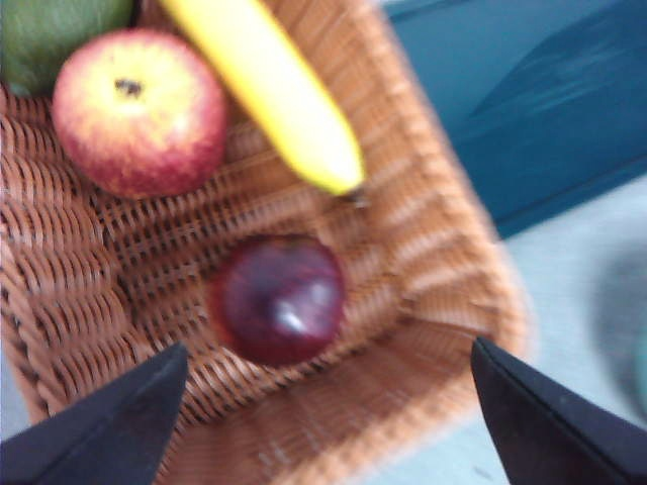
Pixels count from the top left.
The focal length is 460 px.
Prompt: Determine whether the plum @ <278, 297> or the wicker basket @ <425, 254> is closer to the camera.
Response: The plum is closest.

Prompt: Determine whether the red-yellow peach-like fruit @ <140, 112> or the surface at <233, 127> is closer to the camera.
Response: The red-yellow peach-like fruit @ <140, 112> is closest.

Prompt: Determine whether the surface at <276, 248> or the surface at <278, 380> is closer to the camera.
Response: The surface at <276, 248> is closest.

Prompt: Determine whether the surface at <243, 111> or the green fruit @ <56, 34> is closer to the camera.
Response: The green fruit @ <56, 34> is closest.

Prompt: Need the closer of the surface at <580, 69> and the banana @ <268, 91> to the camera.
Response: Pretty sure it's the banana @ <268, 91>.

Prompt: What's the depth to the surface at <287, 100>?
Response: Around 0.215 meters.

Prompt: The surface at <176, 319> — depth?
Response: About 0.229 meters.

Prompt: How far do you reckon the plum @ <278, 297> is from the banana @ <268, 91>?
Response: Best guess: 0.102 meters.

